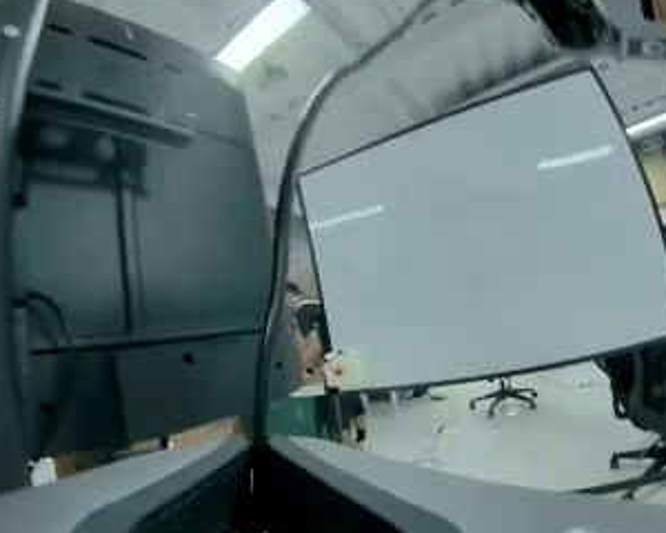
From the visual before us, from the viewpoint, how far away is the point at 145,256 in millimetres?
360

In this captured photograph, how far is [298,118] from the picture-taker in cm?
266.2

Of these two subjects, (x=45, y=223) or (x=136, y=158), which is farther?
(x=136, y=158)

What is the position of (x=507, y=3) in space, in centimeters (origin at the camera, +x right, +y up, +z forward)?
(123.3, 170.0, 186.9)

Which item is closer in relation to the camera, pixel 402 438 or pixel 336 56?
pixel 336 56

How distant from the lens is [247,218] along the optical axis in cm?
53.6

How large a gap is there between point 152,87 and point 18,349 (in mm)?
330

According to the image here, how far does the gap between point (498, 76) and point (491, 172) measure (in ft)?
8.049

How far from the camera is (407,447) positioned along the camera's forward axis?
255.7 cm

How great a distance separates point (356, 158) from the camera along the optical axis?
4.219 ft

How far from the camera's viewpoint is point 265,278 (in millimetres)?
526

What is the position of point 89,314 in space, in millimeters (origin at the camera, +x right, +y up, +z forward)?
(-247, -50, 284)

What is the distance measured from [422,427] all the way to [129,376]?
10.417 feet

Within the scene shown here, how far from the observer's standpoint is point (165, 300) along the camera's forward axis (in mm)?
366

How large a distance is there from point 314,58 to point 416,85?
1.012 m

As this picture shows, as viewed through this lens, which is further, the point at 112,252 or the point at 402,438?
the point at 402,438

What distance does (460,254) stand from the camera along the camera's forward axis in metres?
1.119
